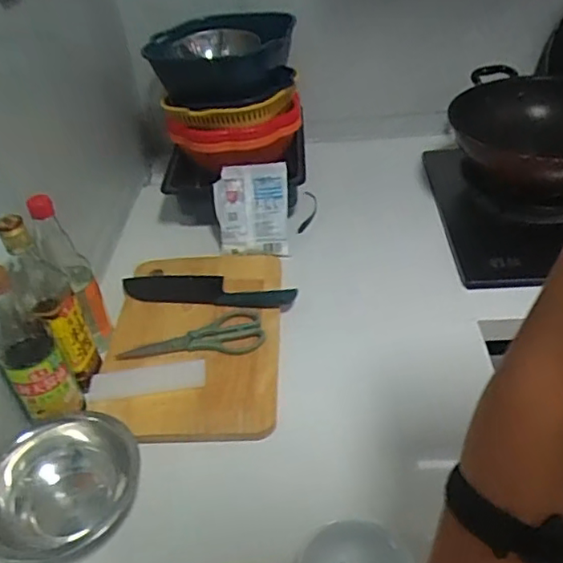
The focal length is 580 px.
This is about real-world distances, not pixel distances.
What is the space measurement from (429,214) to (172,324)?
0.499 m

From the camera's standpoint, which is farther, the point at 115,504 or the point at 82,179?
the point at 82,179

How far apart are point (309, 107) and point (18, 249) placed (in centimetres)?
76.0

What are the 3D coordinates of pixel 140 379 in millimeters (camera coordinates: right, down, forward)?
(-184, 129, 764)

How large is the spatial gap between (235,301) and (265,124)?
0.361 meters

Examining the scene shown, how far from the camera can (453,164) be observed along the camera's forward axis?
3.836 ft

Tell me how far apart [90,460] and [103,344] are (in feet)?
0.688

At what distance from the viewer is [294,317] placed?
0.856m

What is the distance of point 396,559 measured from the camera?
0.545 meters

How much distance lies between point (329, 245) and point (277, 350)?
27.5cm

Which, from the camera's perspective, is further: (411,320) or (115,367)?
(411,320)

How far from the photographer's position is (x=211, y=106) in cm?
100.9

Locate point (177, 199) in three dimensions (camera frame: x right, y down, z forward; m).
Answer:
(-0.185, -0.146, 1.037)

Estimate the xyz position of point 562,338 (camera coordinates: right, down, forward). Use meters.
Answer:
(0.154, 0.031, 0.319)

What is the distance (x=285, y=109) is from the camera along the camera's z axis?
1066 mm

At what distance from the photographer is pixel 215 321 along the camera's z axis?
33.70 inches

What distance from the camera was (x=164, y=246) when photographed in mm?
1148

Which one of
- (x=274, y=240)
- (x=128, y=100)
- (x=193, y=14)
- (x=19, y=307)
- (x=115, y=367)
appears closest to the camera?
(x=19, y=307)

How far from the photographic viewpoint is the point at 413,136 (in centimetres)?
133.7

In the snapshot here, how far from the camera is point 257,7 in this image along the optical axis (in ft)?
3.819

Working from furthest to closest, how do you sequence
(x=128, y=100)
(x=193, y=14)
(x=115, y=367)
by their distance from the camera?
(x=193, y=14), (x=128, y=100), (x=115, y=367)

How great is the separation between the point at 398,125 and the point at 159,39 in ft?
1.889

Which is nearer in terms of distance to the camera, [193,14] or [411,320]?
[411,320]
